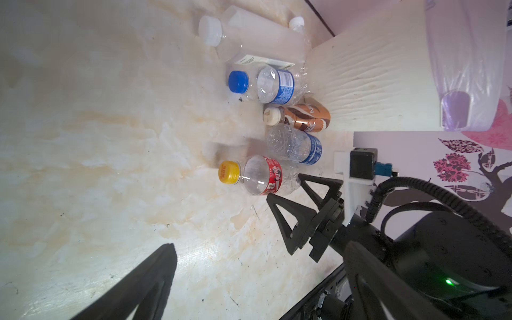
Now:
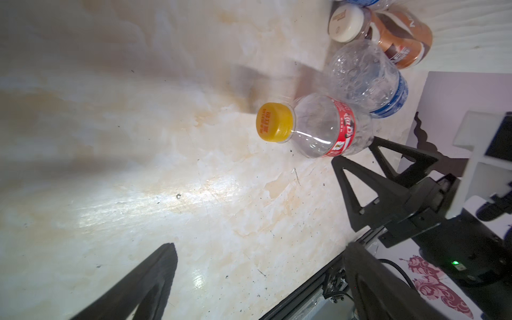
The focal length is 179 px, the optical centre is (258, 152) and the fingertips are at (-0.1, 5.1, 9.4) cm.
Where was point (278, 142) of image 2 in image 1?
[232, 184]
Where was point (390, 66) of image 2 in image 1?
[301, 136]
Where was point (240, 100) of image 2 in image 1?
[209, 161]
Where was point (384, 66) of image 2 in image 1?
[295, 138]
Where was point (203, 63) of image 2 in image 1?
[186, 143]
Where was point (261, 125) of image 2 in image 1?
[221, 173]
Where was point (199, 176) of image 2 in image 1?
[182, 211]
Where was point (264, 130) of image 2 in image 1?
[222, 176]
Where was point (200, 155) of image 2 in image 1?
[183, 196]
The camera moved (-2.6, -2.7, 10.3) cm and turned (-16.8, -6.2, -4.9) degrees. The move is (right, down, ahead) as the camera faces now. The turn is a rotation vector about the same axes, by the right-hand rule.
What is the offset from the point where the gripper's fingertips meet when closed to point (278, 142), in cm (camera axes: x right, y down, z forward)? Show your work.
In image 1: (232, 184)
Lens distortion: small
Corrected for the turn = (232, 184) rotated by (16.8, 6.2, 4.9) degrees = (251, 130)
Shift in x = 251 - 278 = -27 px
Pixels from centre = 251 - 258 = -7 px
Depth = (focal length * move right - pixels from centre * move ahead) / shift = (179 * (-2.6) - (-7) * 10.3) / (-27) = (-465.4 - (-72.1)) / (-27) = -393.3 / (-27) = 14.6 cm
Right of the camera = (x - centre x) * depth / focal length = (278 - 258) * 14.6 / 179 = 1.6 cm
Down from the camera = (y - centre y) * depth / focal length = (142 - 152) * 14.6 / 179 = -0.8 cm
From the fingertips = (right, down, depth) - fingertips = (1.6, -0.8, 14.6) - (-0.1, 5.1, 9.4) = (1.7, -5.9, 5.2) cm
Between the fingers? no
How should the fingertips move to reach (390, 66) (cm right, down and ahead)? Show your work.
In image 1: (301, 136)
Lens distortion: small
Corrected for the turn = (301, 136) rotated by (16.8, 6.2, 4.9) degrees = (330, 84)
Shift in x = 330 - 390 = -60 px
Pixels from centre = 330 - 258 = 72 px
Depth = (focal length * move right - pixels from centre * move ahead) / shift = (179 * (-2.6) - 72 * 10.3) / (-60) = (-465.4 - 741.6) / (-60) = -1207 / (-60) = 20.1 cm
Right of the camera: about 14.7 cm
Down from the camera: about -9.0 cm
From the fingertips = (right, down, depth) - fingertips = (14.7, -9.0, 20.1) - (-0.1, 5.1, 9.4) = (14.8, -14.1, 10.7) cm
Between the fingers? no
